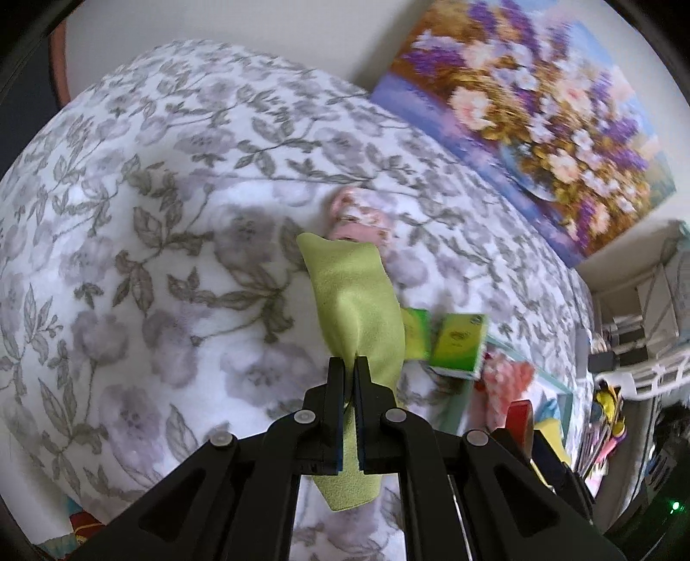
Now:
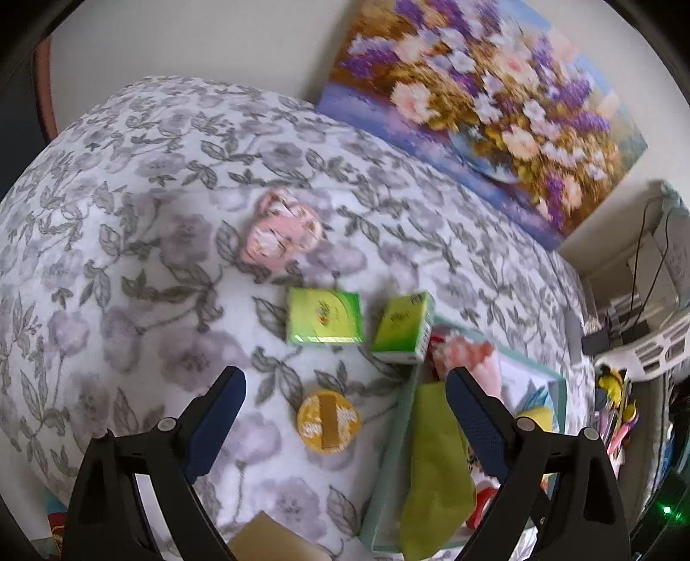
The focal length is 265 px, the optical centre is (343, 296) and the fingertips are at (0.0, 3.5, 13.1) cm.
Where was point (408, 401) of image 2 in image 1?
[460, 411]
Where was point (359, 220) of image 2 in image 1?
[420, 230]
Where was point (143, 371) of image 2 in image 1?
[202, 386]
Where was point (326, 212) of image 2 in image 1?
[391, 218]
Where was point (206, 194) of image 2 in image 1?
[265, 183]
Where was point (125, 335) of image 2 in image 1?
[177, 345]
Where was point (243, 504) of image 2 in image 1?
[307, 511]
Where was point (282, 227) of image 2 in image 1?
[358, 236]
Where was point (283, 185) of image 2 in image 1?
[349, 183]
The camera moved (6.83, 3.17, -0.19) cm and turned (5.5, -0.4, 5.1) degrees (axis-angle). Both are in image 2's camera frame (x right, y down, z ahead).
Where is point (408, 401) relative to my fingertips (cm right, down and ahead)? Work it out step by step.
Same point in image 1: (460, 411)
Lens distortion: too large to triangulate
Depth by eye ≈ 20.9 cm
Right of the camera ≈ 5.5 cm
Down from the camera ≈ 8.9 cm
From the fingertips = (right, down, depth) - fingertips = (5.5, 8.9, 20.9) - (0.0, 3.5, 13.1) = (5.5, 5.4, 7.8) cm
Between the fingers? no
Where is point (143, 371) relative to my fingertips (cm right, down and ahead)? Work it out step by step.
Same point in image 1: (202, 386)
Lens distortion: too large to triangulate
Depth by eye ≈ 16.9 cm
Right of the camera ≈ -16.8 cm
Down from the camera ≈ 6.3 cm
From the fingertips = (right, down, depth) - fingertips = (-16.8, 6.3, 16.9) - (0.0, 3.5, 13.1) = (-16.8, 2.8, 3.8) cm
Between the fingers? no
